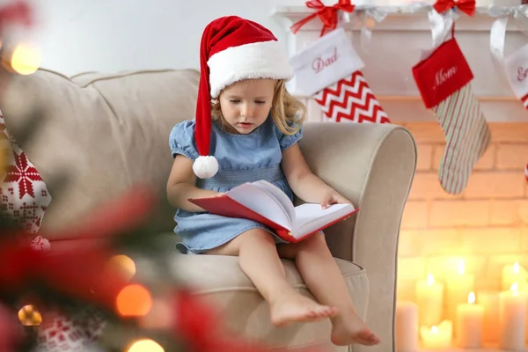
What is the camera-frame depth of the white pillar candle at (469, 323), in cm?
230.5
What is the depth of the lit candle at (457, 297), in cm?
243.2
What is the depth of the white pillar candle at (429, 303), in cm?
236.9
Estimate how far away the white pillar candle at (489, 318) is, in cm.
242.2
